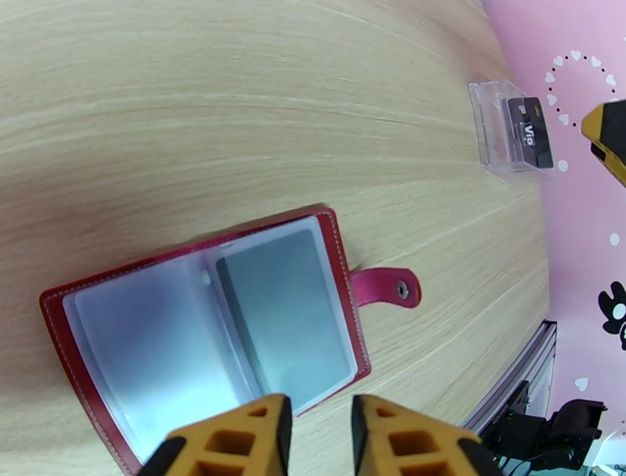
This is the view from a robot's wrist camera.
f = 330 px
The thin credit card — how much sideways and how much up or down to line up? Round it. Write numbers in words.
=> Right: ten inches; up: three inches.
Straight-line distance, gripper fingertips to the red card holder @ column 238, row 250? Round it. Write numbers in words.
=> Three inches.
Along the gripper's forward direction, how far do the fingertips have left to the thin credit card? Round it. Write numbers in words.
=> Eleven inches.
